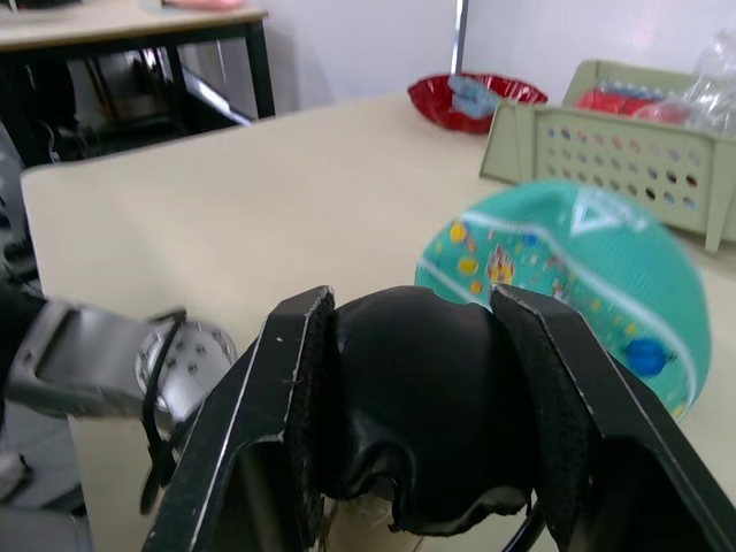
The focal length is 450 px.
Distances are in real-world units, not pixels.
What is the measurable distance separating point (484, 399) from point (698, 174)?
0.446 meters

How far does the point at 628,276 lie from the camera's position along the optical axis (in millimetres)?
221

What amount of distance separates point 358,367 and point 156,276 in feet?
1.393

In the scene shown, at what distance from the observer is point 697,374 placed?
215 mm

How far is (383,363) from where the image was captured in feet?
0.243

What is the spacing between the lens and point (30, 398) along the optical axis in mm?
234

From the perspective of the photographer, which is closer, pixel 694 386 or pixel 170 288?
pixel 694 386

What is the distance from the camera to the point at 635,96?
0.559 m

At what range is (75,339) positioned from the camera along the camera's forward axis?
24.9 cm

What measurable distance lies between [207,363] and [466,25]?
3.066ft

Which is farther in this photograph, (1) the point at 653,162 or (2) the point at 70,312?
(1) the point at 653,162

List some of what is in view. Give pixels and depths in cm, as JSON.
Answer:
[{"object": "black handle", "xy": [420, 424], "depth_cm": 6.8}]

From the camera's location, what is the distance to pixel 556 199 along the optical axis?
0.244 metres

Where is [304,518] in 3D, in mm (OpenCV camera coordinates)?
(-9, 33, 61)

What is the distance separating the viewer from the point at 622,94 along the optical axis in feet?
1.865

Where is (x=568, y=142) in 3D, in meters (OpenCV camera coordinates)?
(0.208, -0.136, 0.465)

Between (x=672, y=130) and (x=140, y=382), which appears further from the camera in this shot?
(x=672, y=130)

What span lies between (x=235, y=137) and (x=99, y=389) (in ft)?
1.866
